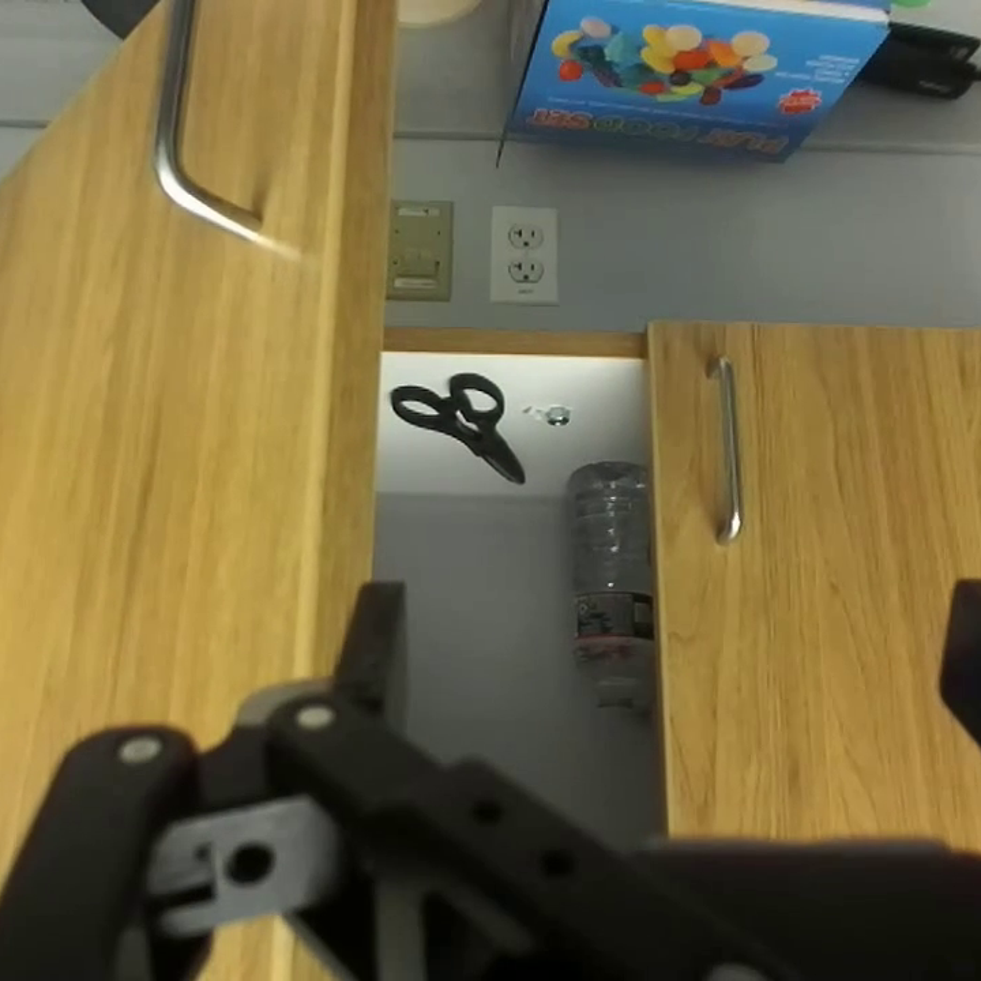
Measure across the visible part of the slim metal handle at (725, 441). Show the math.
True size ~ 11.0 cm
Opposite edges: (720, 357), (731, 541)
Size in pixels = sqrt((731 - 720)**2 + (541 - 357)**2) = 184 px
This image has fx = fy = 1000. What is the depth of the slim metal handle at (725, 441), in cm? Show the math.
Depth = focal length * true size / size in pixels = 1000 * 11.0 / 184 = 59.8 cm
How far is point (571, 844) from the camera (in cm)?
8.8
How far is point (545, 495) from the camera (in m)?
0.850
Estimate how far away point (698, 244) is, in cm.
102.9
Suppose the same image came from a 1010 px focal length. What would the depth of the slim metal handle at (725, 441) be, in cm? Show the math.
Depth = focal length * true size / size in pixels = 1010 * 11.0 / 184 = 60.4 cm
